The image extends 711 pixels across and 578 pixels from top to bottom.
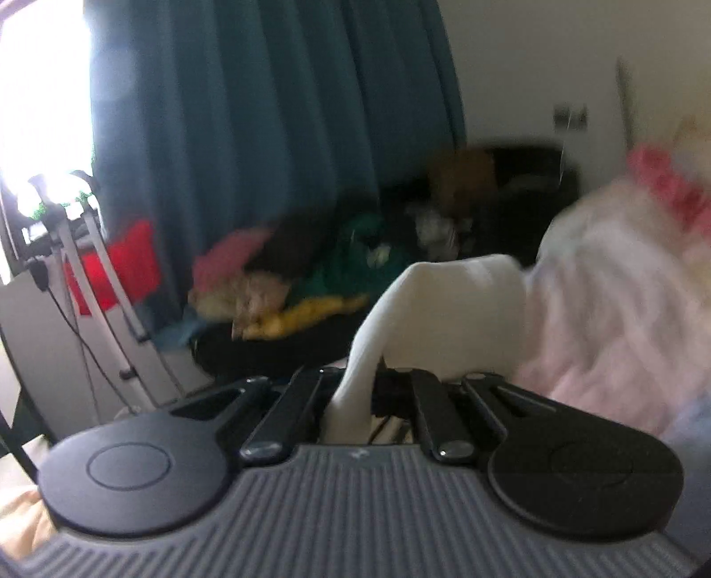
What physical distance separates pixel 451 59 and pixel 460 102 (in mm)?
261

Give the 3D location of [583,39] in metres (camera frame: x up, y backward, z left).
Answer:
(1.017, -0.879, -0.941)

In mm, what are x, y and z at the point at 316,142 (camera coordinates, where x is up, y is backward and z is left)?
(547, -1244, 183)

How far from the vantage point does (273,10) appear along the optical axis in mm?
983

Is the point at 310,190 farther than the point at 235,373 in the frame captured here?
Yes

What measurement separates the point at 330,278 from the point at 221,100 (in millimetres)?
788

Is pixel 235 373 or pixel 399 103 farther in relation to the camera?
pixel 399 103

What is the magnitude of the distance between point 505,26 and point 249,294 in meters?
1.632

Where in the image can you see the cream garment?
(440, 307)

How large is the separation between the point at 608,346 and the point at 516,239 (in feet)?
2.623

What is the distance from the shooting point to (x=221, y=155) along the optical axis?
108.0cm

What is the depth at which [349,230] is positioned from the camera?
3.410 ft

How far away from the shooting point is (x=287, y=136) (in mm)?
1189

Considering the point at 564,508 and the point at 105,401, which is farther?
the point at 105,401

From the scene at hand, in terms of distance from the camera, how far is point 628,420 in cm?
21.2

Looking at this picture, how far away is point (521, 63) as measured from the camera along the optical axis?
46.59 inches

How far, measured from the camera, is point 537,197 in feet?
3.388

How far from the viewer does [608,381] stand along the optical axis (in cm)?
26.0
